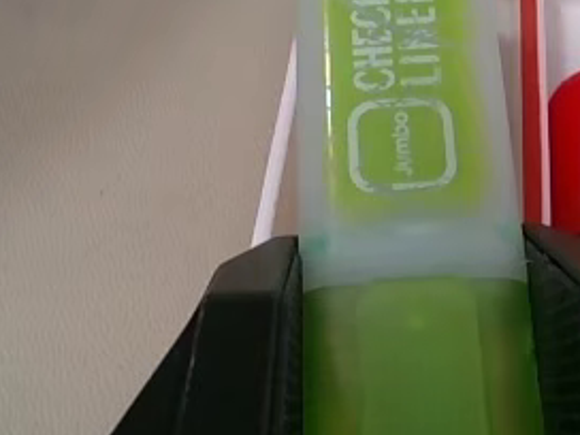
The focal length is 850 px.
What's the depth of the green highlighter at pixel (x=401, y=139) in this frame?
Roughly 9.5 centimetres.
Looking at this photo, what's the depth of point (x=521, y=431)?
Roughly 8.3 centimetres.
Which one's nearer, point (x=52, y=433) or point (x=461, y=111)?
Point (x=461, y=111).
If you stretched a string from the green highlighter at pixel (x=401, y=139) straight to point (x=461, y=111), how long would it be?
Roughly 0.8 centimetres.
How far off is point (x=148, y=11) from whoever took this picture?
Roughly 17.5 centimetres.
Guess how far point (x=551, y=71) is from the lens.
Roughly 16.0 centimetres.
